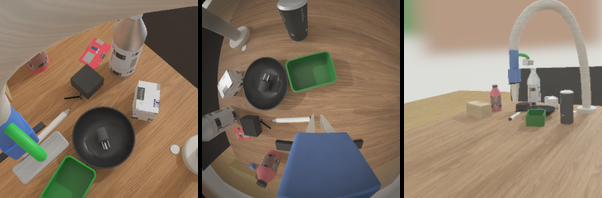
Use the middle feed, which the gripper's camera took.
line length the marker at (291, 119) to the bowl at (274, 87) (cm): 10.2
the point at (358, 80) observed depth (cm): 22.2
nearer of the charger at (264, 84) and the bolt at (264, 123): charger
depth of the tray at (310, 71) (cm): 22.9
